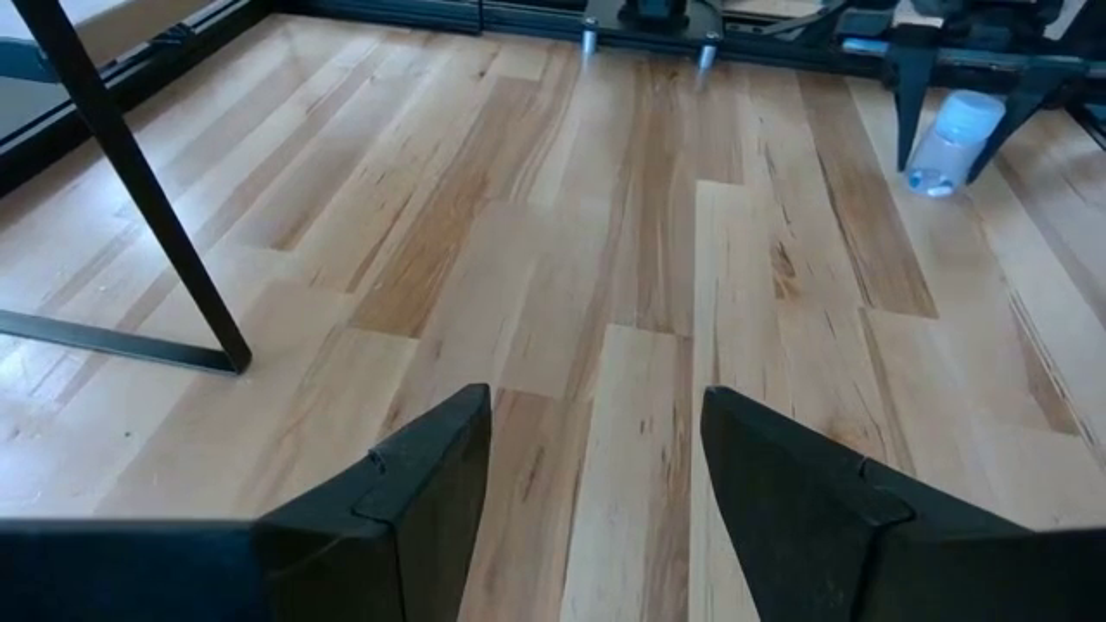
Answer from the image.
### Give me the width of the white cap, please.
3.3 centimeters

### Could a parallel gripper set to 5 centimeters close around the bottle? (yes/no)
yes

